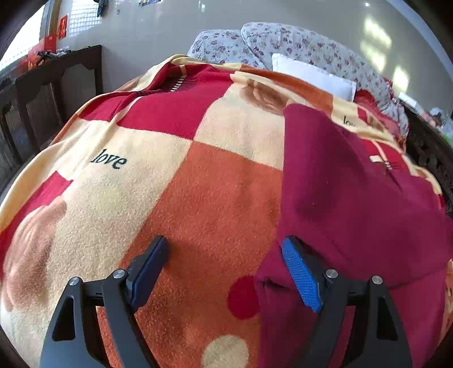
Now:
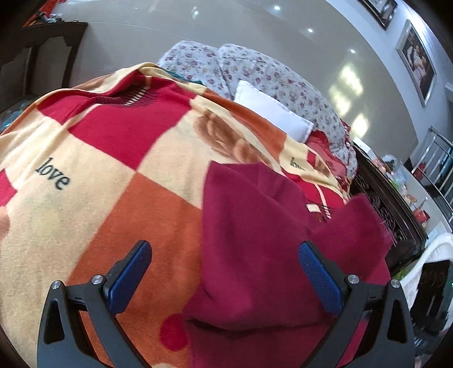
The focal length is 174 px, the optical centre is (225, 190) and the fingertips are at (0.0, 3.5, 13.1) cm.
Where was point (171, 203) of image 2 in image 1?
[233, 162]
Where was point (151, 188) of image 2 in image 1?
[211, 152]
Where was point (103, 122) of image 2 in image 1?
[149, 108]
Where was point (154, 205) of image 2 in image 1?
[216, 167]
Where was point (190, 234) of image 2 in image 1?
[257, 189]
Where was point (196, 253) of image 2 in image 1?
[266, 208]
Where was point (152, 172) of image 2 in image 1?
[208, 138]
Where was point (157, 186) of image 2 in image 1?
[216, 149]
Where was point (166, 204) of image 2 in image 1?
[228, 164]
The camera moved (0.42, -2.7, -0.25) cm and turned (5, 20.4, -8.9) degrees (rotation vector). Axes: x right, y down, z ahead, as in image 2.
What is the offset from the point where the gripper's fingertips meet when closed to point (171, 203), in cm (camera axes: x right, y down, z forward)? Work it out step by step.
In image 1: (233, 162)
Lens distortion: small
Corrected for the turn = (233, 162) rotated by (-5, -20.4, 8.9) degrees = (173, 173)
Disparity in y = 173 − 203 = -30 px
Pixels from centre = 173 − 190 = -17 px
Depth = (focal length × move down − pixels from centre × move ahead) / disparity = (174 × (-2.7) − (-17) × (-0.25)) / (-30) = (-469.8 − 4.25) / (-30) = -474.05 / (-30) = 15.8 cm
Right of the camera ≈ -5.1 cm
Down from the camera ≈ 1.2 cm
Offset = (right, down, depth) − fingertips = (-5.1, 1.2, 15.8) − (0.0, 3.5, 13.1) = (-5.1, -2.3, 2.7) cm
Between the fingers? no
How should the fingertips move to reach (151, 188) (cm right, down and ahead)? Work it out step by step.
In image 1: (211, 152)
Lens distortion: small
Corrected for the turn = (211, 152) rotated by (-5, -20.4, 8.9) degrees = (151, 158)
Disparity in y = 158 − 188 = -30 px
Pixels from centre = 158 − 190 = -32 px
Depth = (focal length × move down − pixels from centre × move ahead) / disparity = (174 × (-2.7) − (-32) × (-0.25)) / (-30) = (-469.8 − 8) / (-30) = -477.8 / (-30) = 15.9 cm
Right of the camera ≈ -7.1 cm
Down from the camera ≈ -0.2 cm
Offset = (right, down, depth) − fingertips = (-7.1, -0.2, 15.9) − (0.0, 3.5, 13.1) = (-7.1, -3.7, 2.8) cm
Between the fingers? no
